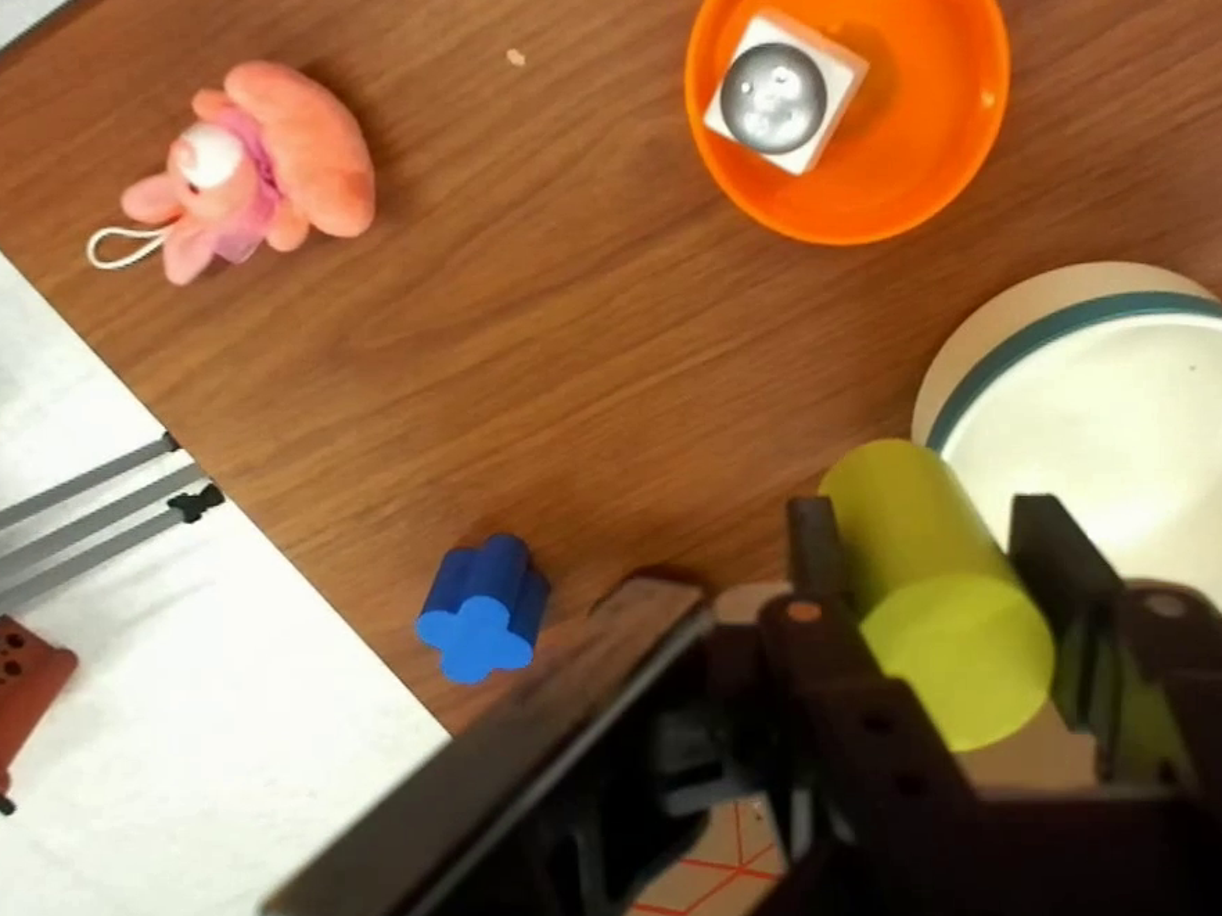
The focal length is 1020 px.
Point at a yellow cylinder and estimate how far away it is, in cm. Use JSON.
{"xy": [955, 628], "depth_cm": 13.0}
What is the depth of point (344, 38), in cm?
30.8
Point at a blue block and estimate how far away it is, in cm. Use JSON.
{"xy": [481, 618], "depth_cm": 36.8}
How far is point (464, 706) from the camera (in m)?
0.45
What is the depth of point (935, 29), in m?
0.29
